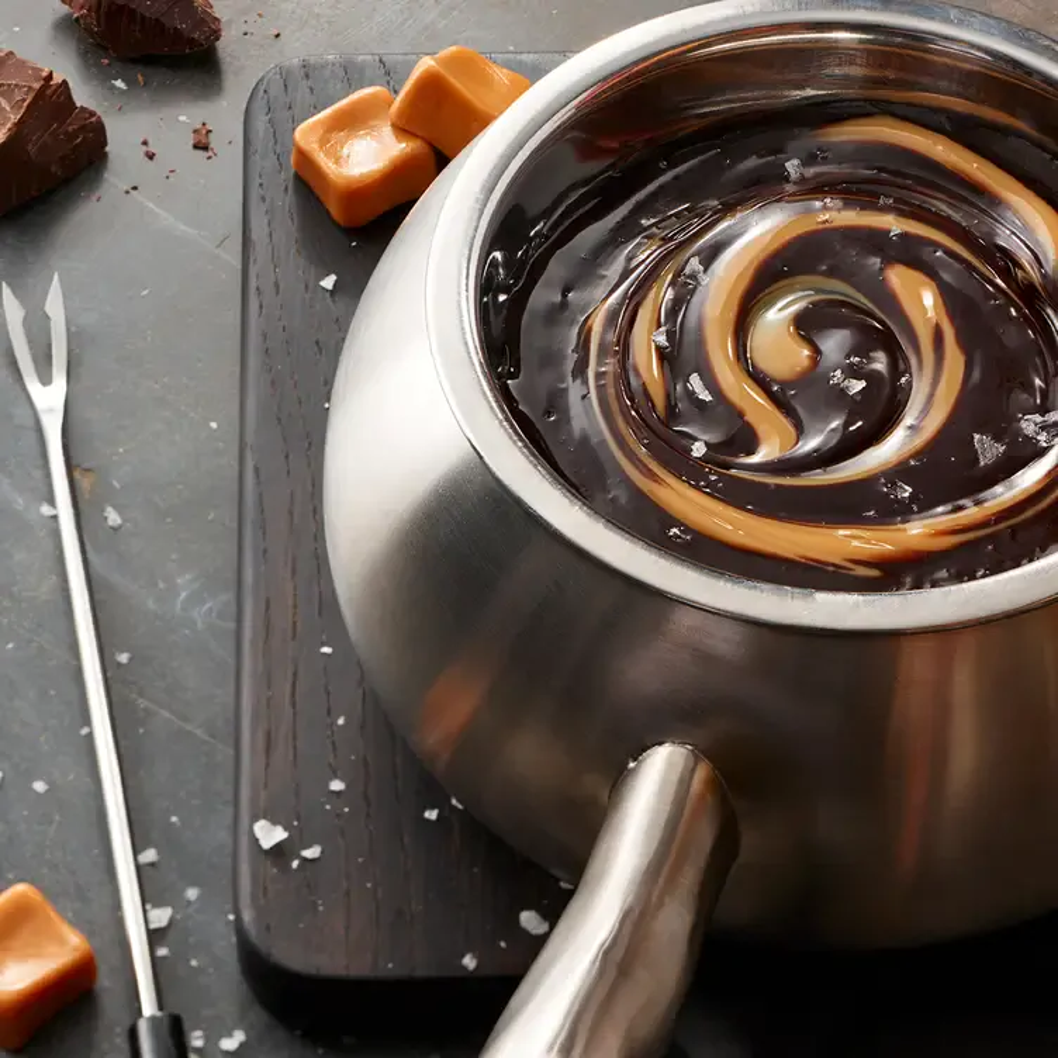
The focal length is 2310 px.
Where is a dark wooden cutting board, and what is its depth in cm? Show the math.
Position in the image: (313, 695)
Edges: (270, 76), (390, 1019)
Apparent size = √((390 − 270)² + (1019 − 76)²) = 951 px
True size ≈ 15.5 cm
Depth = focal length × true size / apparent size = 2310 × 15.5 / 951 = 37.6 cm
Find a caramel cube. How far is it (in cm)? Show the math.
Position in the image: (362, 158)
Edges: (297, 128), (426, 187)
Apparent size = √((426 − 297)² + (187 − 128)²) = 142 px
True size ≈ 2.7 cm
Depth = focal length × true size / apparent size = 2310 × 2.7 / 142 = 43.9 cm
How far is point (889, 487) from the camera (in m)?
0.321
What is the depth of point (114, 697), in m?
0.397
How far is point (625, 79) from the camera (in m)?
0.344
